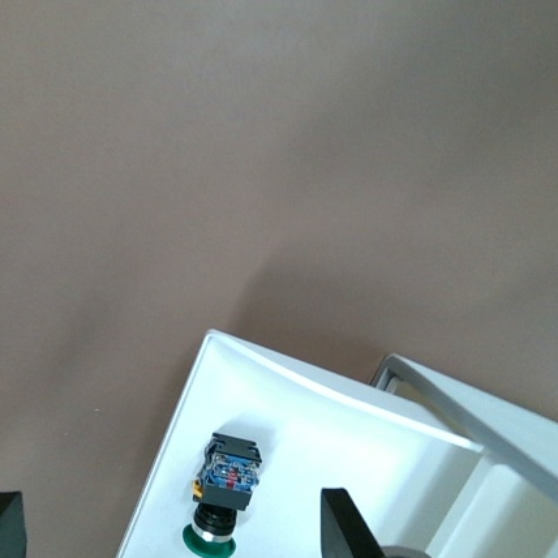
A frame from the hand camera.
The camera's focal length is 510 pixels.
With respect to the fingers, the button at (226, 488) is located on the right.
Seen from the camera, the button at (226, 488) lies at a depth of 13 inches.
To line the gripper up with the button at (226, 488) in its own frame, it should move 1 inch to the right and 3 inches down.
